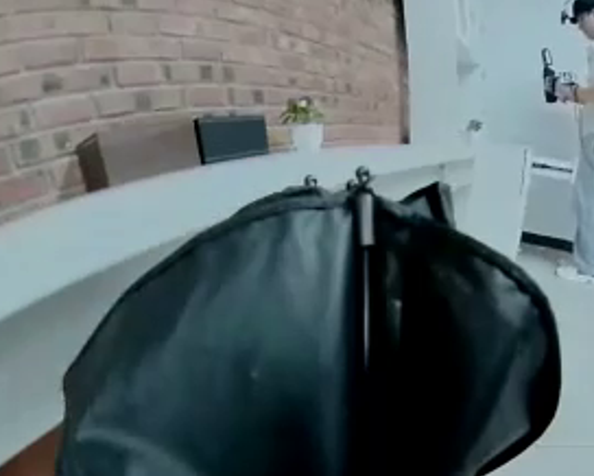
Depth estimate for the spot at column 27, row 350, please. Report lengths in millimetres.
Approx. 115mm.
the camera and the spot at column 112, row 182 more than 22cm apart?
Yes.
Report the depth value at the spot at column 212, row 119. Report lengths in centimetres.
Approx. 71.3cm.
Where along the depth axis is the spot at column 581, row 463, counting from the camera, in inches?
Approx. 23.4in.
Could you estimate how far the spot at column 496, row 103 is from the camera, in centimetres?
Approx. 244.4cm.
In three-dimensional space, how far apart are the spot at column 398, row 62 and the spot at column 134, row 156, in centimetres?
Approx. 166.0cm.
